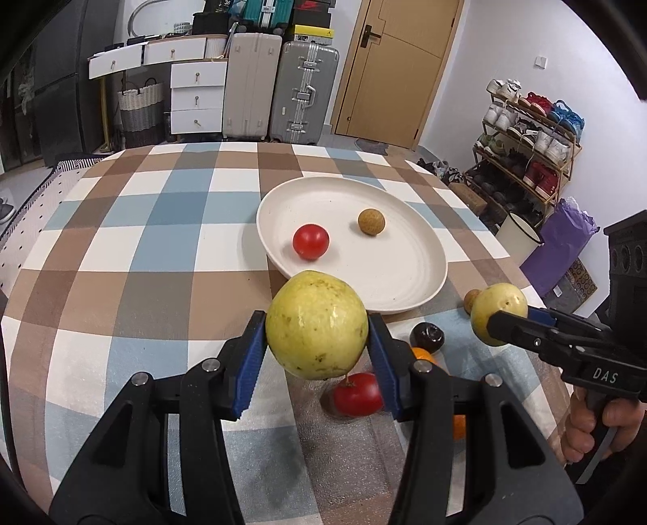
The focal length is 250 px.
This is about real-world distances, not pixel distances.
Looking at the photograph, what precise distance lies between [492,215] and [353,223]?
1486 mm

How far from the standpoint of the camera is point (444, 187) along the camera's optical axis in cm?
46.2

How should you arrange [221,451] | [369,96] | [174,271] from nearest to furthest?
[221,451] → [174,271] → [369,96]

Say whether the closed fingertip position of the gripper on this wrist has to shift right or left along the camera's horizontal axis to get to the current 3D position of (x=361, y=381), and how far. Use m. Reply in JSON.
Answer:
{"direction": "right", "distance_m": 0.027}

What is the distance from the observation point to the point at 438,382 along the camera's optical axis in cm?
6.7

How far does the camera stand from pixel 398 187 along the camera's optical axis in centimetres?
39.6

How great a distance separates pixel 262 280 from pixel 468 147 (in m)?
2.159

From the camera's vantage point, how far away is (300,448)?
11.6cm

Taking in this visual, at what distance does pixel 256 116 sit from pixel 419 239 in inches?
56.90

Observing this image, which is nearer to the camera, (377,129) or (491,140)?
(491,140)

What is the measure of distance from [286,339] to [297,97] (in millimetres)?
1540

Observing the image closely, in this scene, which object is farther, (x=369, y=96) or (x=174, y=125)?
(x=369, y=96)

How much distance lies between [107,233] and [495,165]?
1765 millimetres

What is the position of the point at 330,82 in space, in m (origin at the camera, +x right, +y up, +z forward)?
(0.083, 1.030, 1.247)

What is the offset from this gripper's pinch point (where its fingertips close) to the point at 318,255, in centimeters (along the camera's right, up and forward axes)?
(0.2, 3.3, 8.6)

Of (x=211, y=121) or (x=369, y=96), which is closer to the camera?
(x=211, y=121)

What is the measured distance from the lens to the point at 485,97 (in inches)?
53.40

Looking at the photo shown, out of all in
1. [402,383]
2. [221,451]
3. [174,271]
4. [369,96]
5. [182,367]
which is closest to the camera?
[221,451]

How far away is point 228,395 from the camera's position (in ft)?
0.223

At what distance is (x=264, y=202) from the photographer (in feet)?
0.782

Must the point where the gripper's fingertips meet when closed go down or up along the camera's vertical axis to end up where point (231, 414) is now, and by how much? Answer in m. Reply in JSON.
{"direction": "down", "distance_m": 0.017}

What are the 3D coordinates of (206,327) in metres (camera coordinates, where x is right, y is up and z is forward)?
(-0.080, -0.054, 0.163)

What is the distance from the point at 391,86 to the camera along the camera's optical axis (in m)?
1.754

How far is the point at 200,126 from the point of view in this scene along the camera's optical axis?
130.0 cm

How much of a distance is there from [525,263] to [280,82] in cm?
171.8

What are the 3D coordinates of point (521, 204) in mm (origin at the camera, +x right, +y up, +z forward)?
(1248, 294, 1115)

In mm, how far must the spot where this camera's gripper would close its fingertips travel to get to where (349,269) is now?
107
